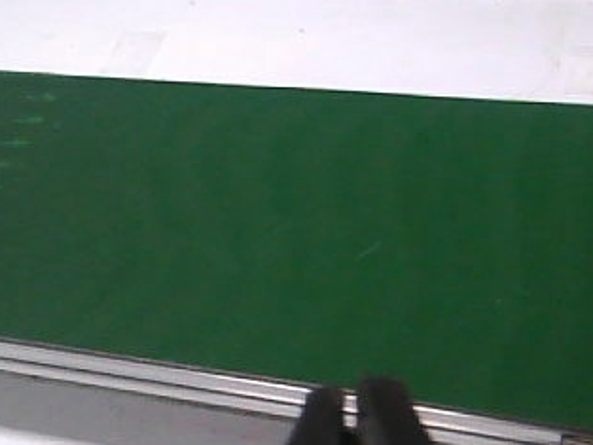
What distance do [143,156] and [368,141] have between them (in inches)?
3.88

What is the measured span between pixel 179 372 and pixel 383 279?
7.9 cm

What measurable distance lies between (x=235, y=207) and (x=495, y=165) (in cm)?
10.4

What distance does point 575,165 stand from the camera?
1.159ft

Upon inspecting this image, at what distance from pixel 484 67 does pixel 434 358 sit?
0.805 ft

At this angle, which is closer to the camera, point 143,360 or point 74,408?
point 143,360

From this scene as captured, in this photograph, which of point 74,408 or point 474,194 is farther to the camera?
point 74,408

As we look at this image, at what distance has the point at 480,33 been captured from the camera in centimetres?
52.8

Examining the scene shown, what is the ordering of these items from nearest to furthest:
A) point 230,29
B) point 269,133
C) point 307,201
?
1. point 307,201
2. point 269,133
3. point 230,29

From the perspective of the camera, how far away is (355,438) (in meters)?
0.101

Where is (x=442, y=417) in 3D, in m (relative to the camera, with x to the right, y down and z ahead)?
(0.047, 0.062, 0.297)

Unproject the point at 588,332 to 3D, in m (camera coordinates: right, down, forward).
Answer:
(0.096, 0.036, 0.304)

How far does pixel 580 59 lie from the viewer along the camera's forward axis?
497mm

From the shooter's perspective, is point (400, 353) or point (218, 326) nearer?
point (400, 353)

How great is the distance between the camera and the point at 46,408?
0.418 meters

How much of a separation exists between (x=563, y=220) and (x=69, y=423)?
0.740 feet

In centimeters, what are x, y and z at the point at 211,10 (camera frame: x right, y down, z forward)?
(-5.4, -13.5, 59.6)

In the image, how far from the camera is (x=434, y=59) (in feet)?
1.708

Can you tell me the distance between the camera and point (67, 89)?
449 millimetres

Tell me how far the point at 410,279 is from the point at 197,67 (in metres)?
0.271

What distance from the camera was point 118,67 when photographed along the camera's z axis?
0.575 m

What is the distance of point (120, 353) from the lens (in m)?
0.338

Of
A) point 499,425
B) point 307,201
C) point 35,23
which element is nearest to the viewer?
point 499,425
